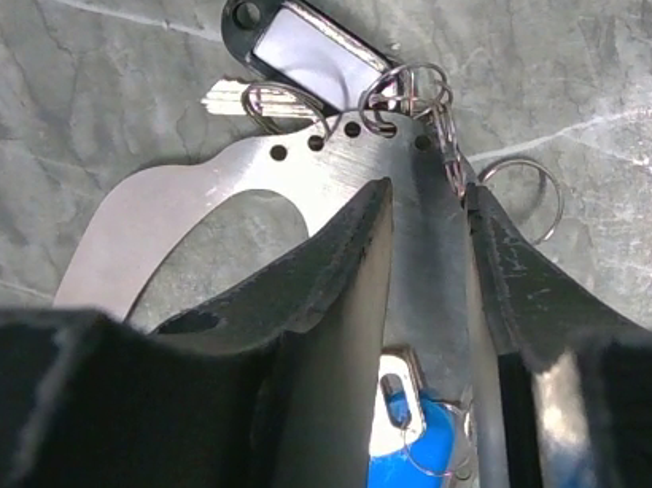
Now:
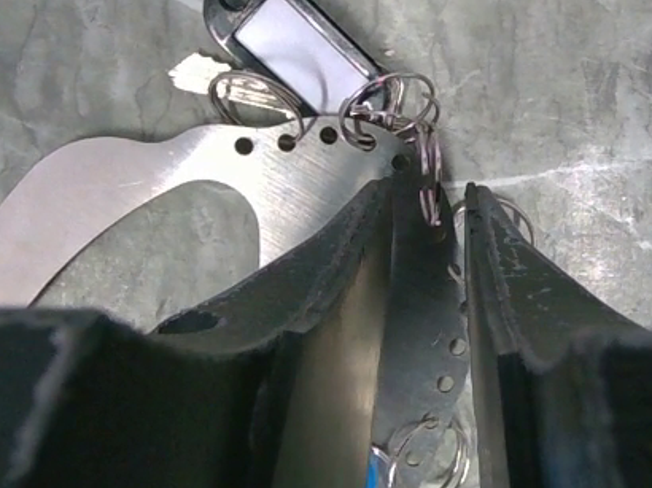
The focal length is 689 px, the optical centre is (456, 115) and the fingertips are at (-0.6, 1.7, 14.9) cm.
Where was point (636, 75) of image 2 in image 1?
[633, 23]
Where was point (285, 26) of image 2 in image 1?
[297, 35]
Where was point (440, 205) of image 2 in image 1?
[466, 175]
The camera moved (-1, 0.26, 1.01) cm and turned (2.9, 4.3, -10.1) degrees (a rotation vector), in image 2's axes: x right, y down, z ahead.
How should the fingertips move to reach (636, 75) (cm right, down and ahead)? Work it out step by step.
Same point in image 1: (633, 23)
Lens distortion: small
Without the rotation = (633, 23) rotated by (-2.9, -4.3, 10.1) degrees = (588, 87)
Disparity in x = 588 - 636 = -48 px
Pixels from centre = 588 - 456 = 132 px
Depth = (focal length * move right - pixels from centre * move ahead) / disparity = (689 * (-1) - 132 * 1.01) / (-48) = (-689 - 133.32) / (-48) = -822.32 / (-48) = 17.1 cm
Right of the camera = (x - centre x) * depth / focal length = (636 - 456) * 17.1 / 689 = 4.5 cm
Down from the camera = (y - centre y) * depth / focal length = (75 - 115) * 17.1 / 689 = -1.0 cm
From the fingertips = (right, down, depth) - fingertips = (4.5, -1.0, 17.1) - (-0.6, 1.7, 14.9) = (5.1, -2.7, 2.2) cm
Between the fingers? no
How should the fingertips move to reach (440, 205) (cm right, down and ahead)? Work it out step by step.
Same point in image 1: (466, 175)
Lens distortion: small
Without the rotation = (466, 175) rotated by (-2.9, -4.3, 10.1) degrees = (401, 207)
Disparity in x = 401 - 440 = -39 px
Pixels from centre = 401 - 456 = -55 px
Depth = (focal length * move right - pixels from centre * move ahead) / disparity = (689 * (-1) - (-55) * 1.01) / (-39) = (-689 - (-55.55)) / (-39) = -633.45 / (-39) = 16.2 cm
Right of the camera = (x - centre x) * depth / focal length = (440 - 456) * 16.2 / 689 = -0.4 cm
Down from the camera = (y - centre y) * depth / focal length = (205 - 115) * 16.2 / 689 = 2.1 cm
From the fingertips = (right, down, depth) - fingertips = (-0.4, 2.1, 16.2) - (-0.6, 1.7, 14.9) = (0.2, 0.4, 1.3) cm
Between the fingers? maybe
